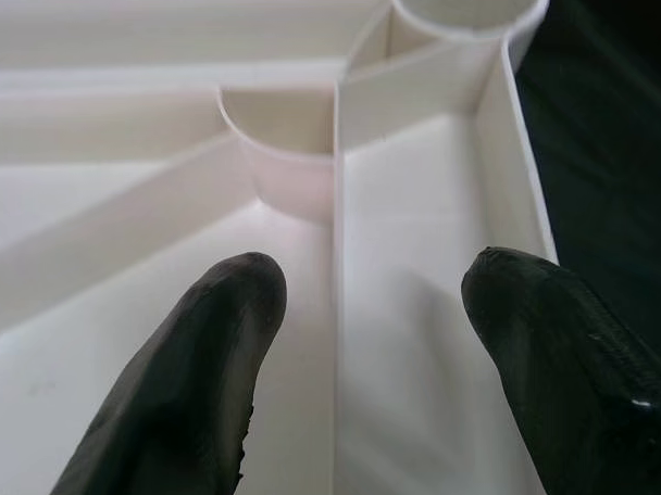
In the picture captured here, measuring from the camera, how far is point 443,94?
0.15 meters

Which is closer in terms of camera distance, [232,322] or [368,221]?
[232,322]

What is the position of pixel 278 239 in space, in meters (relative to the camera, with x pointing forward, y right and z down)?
(0.155, -0.018, -0.003)

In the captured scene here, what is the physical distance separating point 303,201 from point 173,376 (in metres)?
0.10

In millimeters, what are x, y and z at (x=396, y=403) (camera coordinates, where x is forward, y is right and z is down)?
(111, 17, 39)

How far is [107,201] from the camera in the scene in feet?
0.46

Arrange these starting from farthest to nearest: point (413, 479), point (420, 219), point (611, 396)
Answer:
point (420, 219), point (413, 479), point (611, 396)

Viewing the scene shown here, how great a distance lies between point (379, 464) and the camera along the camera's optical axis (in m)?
0.10

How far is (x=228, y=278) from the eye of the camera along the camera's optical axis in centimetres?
8.5

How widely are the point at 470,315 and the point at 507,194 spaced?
0.185 feet

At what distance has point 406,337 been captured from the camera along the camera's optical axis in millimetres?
120

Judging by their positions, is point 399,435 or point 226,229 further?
point 226,229

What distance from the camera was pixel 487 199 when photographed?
143mm

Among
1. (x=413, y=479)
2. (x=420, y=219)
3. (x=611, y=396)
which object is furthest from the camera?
(x=420, y=219)

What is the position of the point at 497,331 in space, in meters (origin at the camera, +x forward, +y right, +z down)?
(0.081, 0.031, 0.016)

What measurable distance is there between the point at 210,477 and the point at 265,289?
3.6 centimetres

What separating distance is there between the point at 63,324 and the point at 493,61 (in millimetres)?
169

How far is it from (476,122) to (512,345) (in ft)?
0.35

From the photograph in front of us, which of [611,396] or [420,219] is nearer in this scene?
[611,396]

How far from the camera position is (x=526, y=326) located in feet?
0.24

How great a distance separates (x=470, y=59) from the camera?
14.8 cm

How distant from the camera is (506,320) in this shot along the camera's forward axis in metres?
0.08
